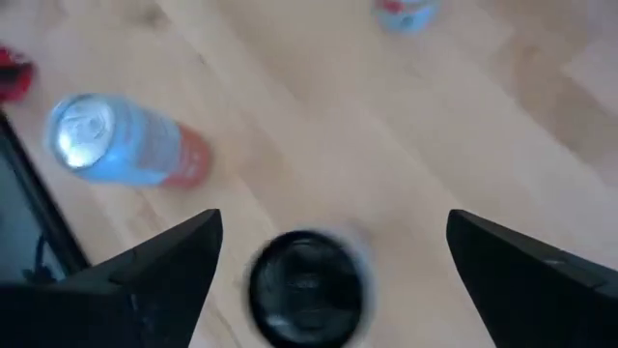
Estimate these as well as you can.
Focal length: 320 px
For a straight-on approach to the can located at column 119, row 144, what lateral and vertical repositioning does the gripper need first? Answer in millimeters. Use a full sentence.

Lining up the fingers on the can located at column 119, row 144 means moving them 138 mm to the left and 0 mm up.

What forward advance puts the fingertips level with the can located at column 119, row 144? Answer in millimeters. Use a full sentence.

Looking down the gripper's axis, the fingertips are behind the can located at column 119, row 144 by 108 mm.

